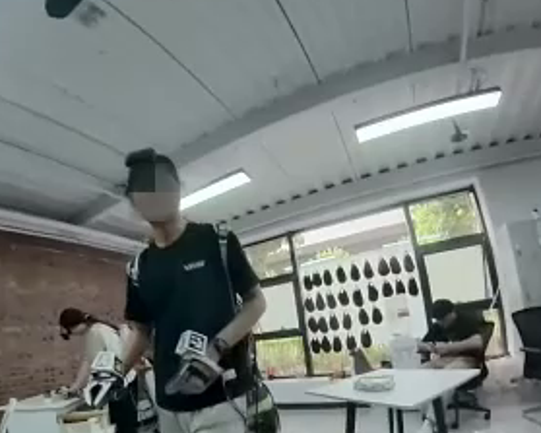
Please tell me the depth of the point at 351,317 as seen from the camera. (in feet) 13.9 ft.
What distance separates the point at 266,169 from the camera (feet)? 12.5 ft.
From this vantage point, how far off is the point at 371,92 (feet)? 8.1 ft.
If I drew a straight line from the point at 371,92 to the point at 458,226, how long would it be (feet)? 8.9 ft.
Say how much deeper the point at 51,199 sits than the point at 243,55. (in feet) 3.2 ft.
